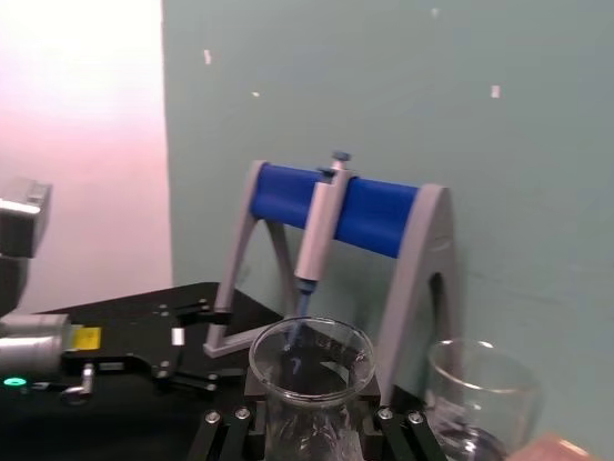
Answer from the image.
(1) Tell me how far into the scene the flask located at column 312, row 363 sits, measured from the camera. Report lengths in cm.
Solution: 17.5 centimeters.
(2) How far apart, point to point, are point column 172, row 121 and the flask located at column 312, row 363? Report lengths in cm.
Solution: 95.7 centimeters.
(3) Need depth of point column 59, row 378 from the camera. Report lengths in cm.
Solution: 35.0 centimeters.
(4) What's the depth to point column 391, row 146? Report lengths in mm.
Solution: 532 millimeters.
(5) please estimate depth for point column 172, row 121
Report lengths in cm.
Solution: 102.3 centimeters.
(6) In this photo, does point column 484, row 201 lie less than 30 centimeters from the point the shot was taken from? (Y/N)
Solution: N.
